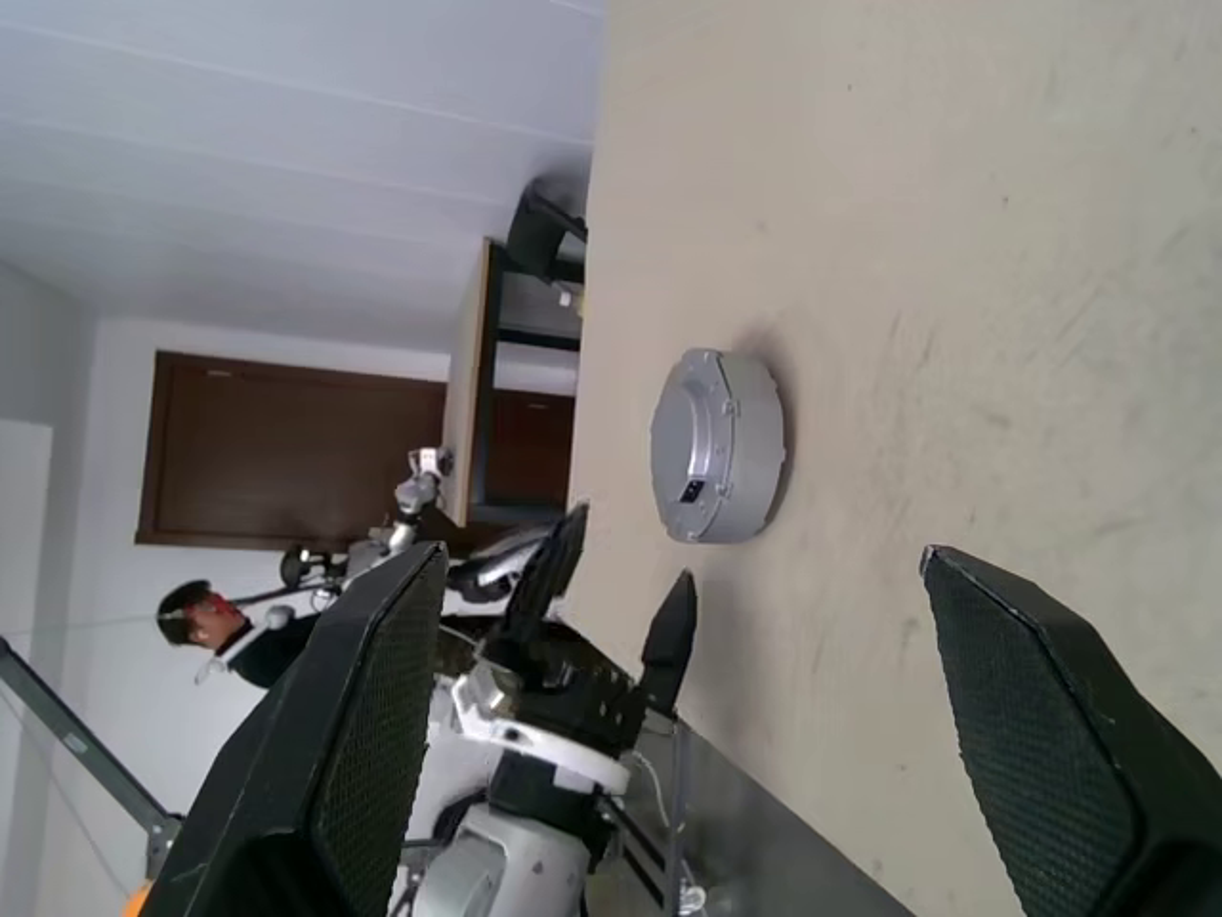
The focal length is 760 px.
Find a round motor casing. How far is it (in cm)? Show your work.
Pixel: (718, 421)
Edge pixels: (717, 352), (717, 541)
Size in pixels = 541 − 352 = 189 px
Physical size ≈ 8.1 cm
Depth = focal length × physical size ÷ size in pixels = 760 × 8.1 ÷ 189 = 32.6 cm
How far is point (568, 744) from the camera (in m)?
0.296
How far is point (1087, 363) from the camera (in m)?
0.184
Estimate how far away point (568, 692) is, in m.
0.306
